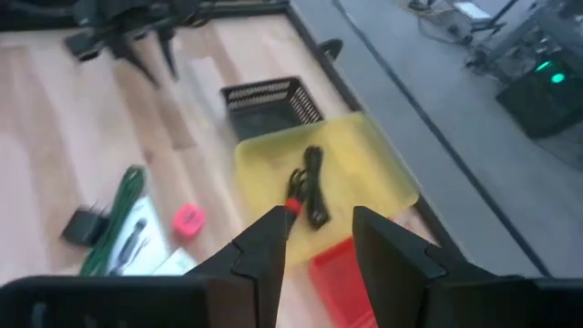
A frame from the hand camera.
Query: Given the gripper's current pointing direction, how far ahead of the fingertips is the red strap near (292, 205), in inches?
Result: 11.7 inches
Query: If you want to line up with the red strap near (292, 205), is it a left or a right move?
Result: left
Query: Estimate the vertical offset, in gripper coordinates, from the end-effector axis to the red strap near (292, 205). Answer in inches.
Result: down by 6.1 inches
